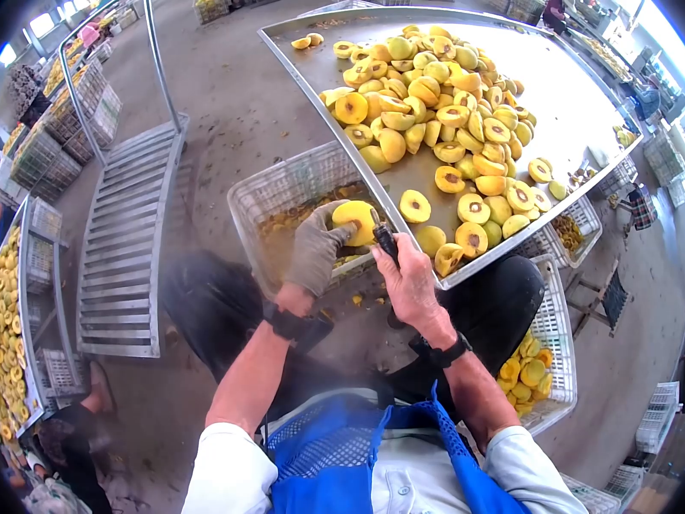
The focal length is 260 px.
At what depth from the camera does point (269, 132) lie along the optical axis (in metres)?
1.051

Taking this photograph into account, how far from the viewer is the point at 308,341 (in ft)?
1.272

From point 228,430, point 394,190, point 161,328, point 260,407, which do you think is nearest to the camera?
point 228,430

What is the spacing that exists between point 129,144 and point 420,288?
4.436 ft

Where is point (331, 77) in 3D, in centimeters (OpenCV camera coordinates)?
(-3.2, -52.0, 63.5)

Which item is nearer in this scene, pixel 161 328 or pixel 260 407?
pixel 260 407

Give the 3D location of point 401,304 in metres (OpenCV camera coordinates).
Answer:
(0.081, 0.065, 0.349)

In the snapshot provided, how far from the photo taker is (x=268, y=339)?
33.1 centimetres

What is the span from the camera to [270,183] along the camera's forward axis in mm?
736

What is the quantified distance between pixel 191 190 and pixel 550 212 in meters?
1.270

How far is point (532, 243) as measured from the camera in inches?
31.15

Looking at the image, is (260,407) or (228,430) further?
(260,407)

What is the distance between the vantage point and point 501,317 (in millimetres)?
371

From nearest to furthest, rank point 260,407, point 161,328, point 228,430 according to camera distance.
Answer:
point 228,430 → point 260,407 → point 161,328

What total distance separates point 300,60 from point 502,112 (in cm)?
64.2

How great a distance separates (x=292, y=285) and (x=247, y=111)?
1.131 metres

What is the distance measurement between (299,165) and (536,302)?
0.688 meters

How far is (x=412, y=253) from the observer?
0.352 m

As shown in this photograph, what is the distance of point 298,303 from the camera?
0.353 m

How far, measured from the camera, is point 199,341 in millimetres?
353

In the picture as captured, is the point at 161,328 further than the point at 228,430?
Yes

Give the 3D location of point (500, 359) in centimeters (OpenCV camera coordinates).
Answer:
(28.4, 18.3, 38.4)

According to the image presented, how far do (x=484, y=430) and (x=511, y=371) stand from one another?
0.465 m
